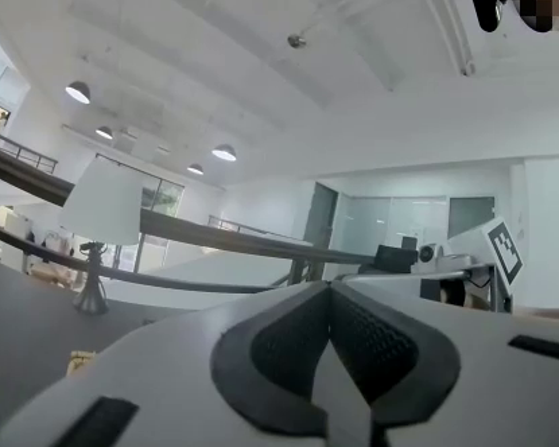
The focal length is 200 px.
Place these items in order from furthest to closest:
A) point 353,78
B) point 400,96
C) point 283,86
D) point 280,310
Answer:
point 283,86, point 353,78, point 400,96, point 280,310

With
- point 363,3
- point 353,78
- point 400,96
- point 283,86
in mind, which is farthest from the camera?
point 283,86

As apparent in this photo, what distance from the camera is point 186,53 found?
9.085 feet

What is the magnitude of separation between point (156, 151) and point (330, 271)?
5.612m

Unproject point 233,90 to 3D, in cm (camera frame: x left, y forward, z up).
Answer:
(101.1, 351.9, 252.4)

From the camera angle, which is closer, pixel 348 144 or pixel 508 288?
pixel 508 288

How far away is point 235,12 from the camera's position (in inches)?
76.11

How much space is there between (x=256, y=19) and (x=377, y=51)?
5.771 ft

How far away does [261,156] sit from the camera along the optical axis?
484.1 centimetres

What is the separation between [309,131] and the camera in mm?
3685

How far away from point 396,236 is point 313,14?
4.246 meters

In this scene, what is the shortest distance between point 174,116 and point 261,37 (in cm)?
326.2

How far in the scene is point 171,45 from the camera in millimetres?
2623

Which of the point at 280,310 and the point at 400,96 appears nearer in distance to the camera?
the point at 280,310

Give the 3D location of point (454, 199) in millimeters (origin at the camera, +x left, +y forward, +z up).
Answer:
(-3338, 3003, 327)

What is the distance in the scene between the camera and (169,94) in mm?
3832

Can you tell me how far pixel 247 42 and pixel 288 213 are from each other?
3173 millimetres

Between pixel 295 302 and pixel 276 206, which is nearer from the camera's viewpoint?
pixel 295 302

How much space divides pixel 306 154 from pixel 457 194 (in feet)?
10.176

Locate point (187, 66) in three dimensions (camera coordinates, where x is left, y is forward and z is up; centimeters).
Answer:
(186.5, 307.2, 275.7)

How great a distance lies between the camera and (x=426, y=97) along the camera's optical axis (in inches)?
75.60

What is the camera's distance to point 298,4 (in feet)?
5.223

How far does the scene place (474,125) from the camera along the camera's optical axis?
145.7 centimetres
